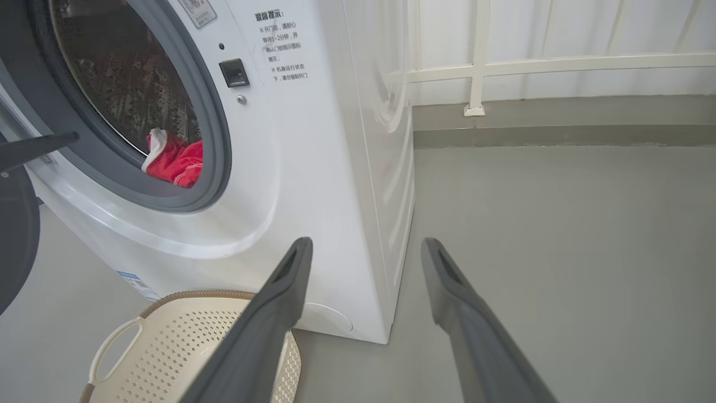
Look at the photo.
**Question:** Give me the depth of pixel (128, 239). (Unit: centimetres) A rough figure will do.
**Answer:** Roughly 44 centimetres.

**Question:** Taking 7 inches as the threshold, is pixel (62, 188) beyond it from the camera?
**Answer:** Yes.

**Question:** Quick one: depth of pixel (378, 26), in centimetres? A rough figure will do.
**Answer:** Roughly 29 centimetres.

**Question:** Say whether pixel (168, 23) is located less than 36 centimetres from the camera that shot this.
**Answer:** Yes.

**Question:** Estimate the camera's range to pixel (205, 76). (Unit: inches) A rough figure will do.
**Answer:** Roughly 10 inches.

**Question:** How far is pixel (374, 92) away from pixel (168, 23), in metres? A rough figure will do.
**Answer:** Roughly 0.19 metres.

